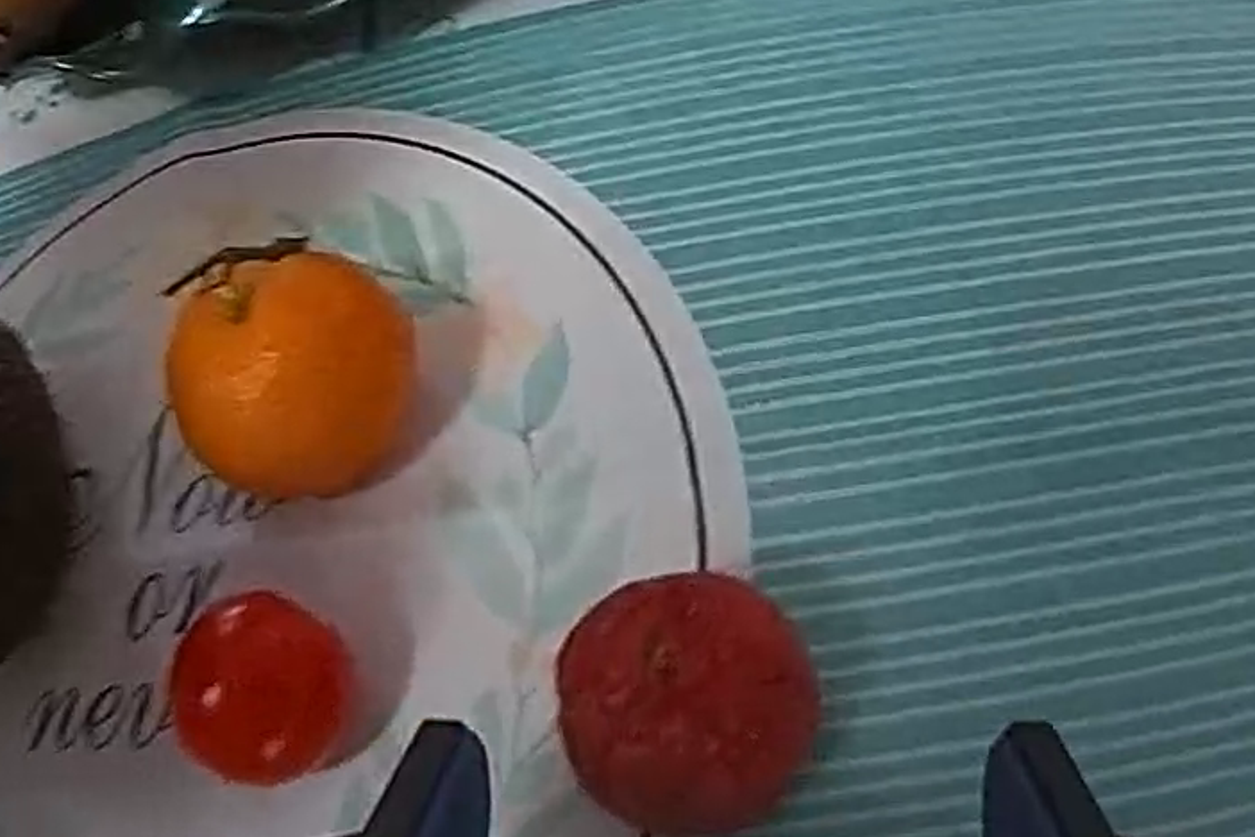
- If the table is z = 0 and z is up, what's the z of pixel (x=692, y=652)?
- It's 2.6 centimetres up.
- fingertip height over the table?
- The drop is 1.8 centimetres.
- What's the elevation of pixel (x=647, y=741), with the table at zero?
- Its height is 2.4 centimetres.
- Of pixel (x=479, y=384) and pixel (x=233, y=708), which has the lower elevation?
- Pixel (x=479, y=384) is lower.
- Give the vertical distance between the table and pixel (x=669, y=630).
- It's 2.5 centimetres up.
